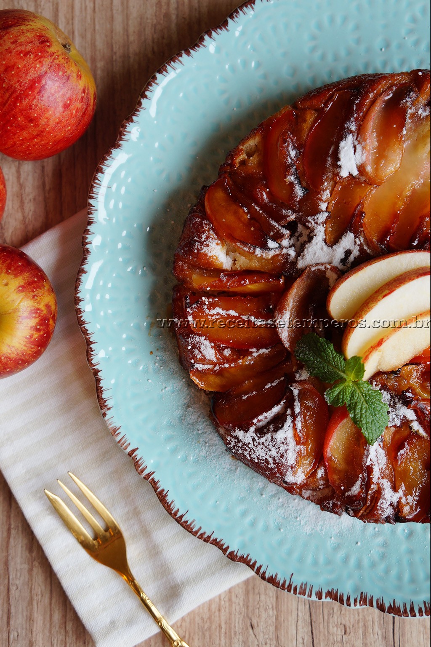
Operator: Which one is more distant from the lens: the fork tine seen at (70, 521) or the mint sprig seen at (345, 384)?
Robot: The fork tine.
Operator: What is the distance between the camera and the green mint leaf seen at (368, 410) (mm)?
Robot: 391 mm.
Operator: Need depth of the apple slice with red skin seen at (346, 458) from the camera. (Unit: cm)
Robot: 41.2 cm.
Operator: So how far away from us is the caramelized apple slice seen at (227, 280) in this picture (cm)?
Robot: 41.9 cm.
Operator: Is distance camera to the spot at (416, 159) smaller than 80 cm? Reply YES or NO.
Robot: YES.
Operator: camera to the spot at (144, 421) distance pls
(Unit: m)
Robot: 0.463 m.
